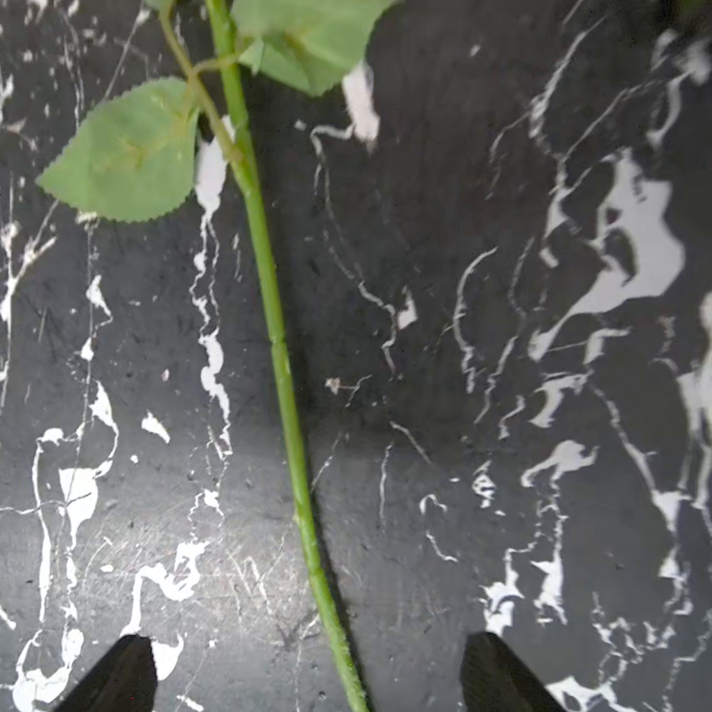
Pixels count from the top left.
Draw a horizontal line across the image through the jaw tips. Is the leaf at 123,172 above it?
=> Yes.
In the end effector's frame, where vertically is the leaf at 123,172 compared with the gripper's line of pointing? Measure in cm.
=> 8.0 cm up relative to the gripper axis.
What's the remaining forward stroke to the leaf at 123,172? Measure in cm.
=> 9.0 cm in the pointing direction.
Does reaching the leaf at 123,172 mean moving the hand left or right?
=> Going by the photo, left.
